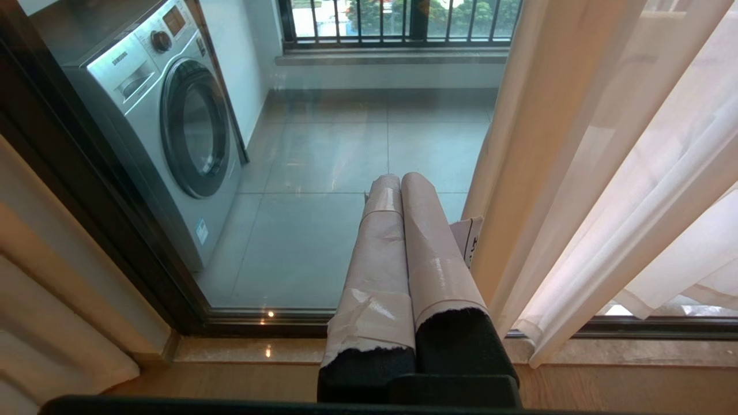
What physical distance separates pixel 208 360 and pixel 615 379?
49.62 inches

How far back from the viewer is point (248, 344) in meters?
1.209

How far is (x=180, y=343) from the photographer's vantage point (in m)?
1.196

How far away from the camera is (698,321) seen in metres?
1.181

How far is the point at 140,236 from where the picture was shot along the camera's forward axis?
3.146 feet

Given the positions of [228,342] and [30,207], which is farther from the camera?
[228,342]

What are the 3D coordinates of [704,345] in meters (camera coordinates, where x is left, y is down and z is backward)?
(-1.064, 0.436, -1.161)

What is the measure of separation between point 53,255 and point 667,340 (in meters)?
1.738

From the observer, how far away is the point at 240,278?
123.6 centimetres

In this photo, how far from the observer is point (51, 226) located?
826 mm

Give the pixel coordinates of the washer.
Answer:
(173, 132)

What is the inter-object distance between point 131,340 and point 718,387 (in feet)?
5.593

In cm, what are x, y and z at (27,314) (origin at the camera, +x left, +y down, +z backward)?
(76.3, 23.9, -82.6)

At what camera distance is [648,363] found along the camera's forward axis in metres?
1.139

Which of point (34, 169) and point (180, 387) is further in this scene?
point (180, 387)

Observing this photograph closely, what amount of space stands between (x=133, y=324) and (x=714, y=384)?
168.1 cm

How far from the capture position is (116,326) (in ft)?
3.302
